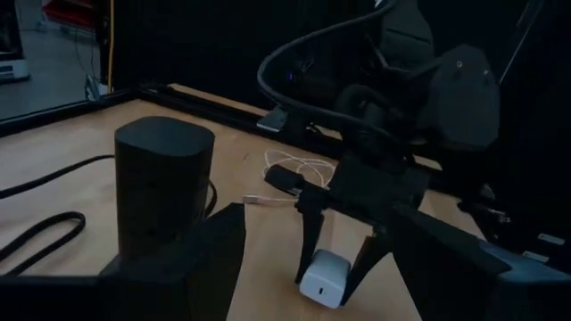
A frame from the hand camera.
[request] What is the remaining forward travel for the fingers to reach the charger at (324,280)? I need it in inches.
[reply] 4.7 in.
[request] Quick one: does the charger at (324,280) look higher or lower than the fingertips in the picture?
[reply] Lower.
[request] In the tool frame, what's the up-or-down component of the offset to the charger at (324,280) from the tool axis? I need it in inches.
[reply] Down 5.5 in.
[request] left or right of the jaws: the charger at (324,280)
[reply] Right.
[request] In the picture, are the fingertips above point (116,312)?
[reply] Yes.
